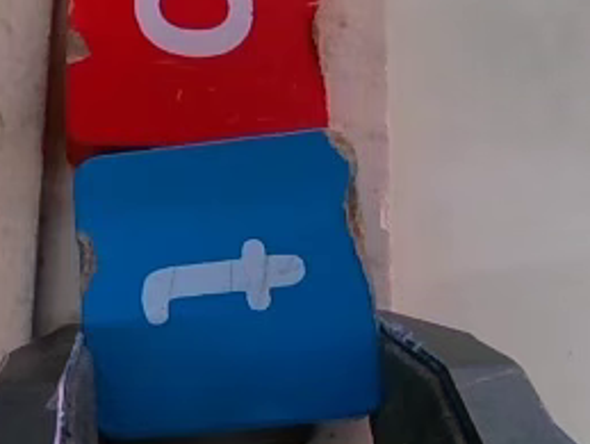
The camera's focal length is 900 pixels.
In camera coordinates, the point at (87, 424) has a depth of 0.084 m.
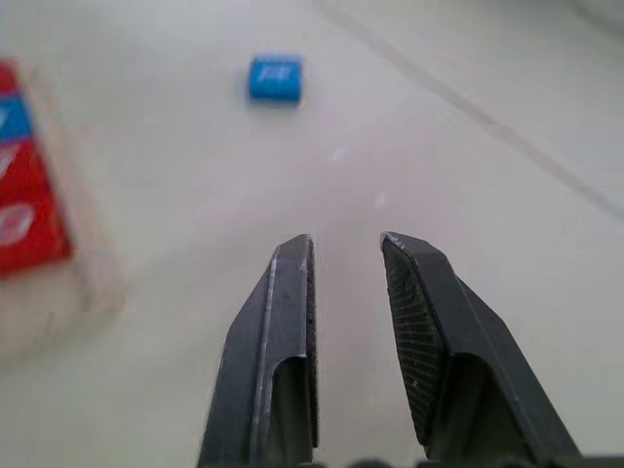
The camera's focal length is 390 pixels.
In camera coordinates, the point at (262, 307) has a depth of 0.069 m.
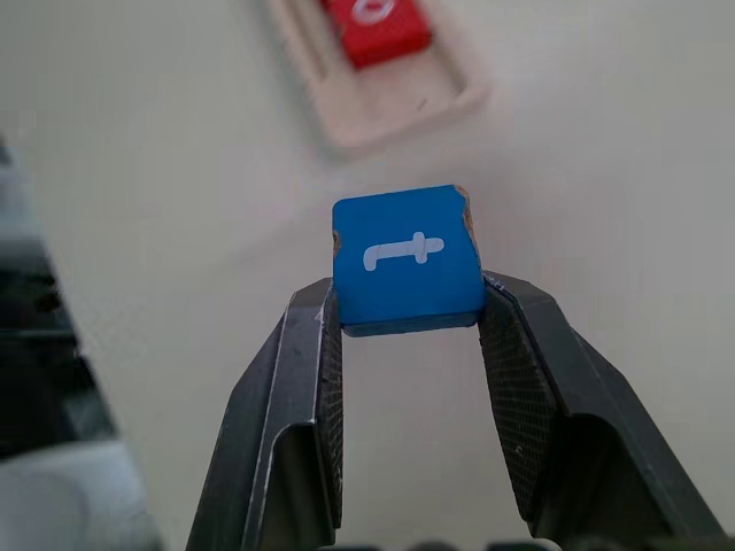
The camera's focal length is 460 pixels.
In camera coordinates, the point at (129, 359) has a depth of 0.147 m.
